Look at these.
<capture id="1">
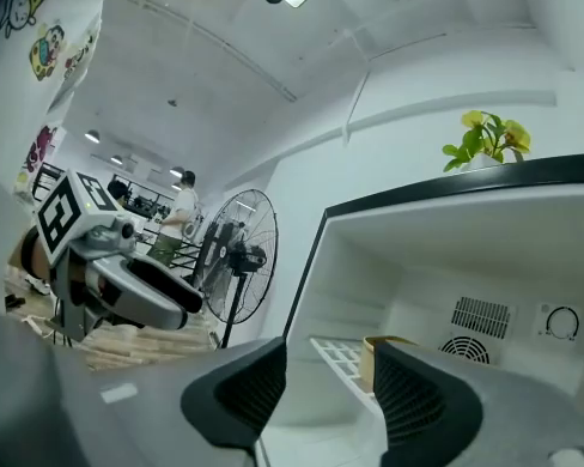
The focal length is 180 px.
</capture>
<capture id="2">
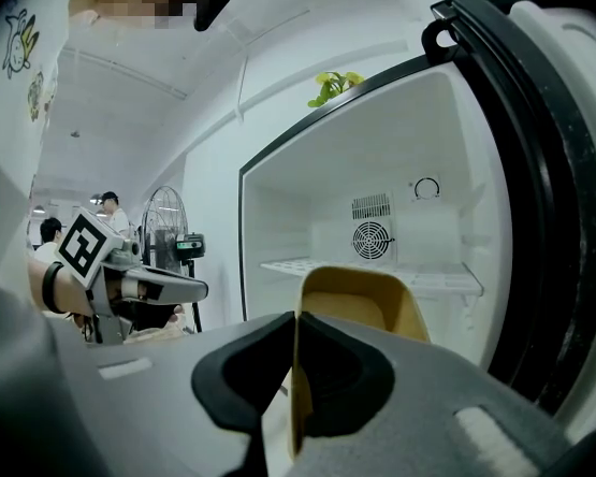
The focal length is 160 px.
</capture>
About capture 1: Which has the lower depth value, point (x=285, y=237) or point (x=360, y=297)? Point (x=360, y=297).
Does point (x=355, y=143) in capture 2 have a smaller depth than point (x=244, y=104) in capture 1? Yes.
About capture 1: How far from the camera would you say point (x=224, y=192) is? 12.3 feet.
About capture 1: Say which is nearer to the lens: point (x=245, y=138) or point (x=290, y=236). Point (x=290, y=236).
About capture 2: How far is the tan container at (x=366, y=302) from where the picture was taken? 0.5 feet.
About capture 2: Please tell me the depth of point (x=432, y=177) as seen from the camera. 0.8 feet.
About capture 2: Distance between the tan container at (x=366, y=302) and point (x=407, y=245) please 0.7 feet.
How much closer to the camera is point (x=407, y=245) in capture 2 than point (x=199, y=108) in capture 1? 6.9 feet.
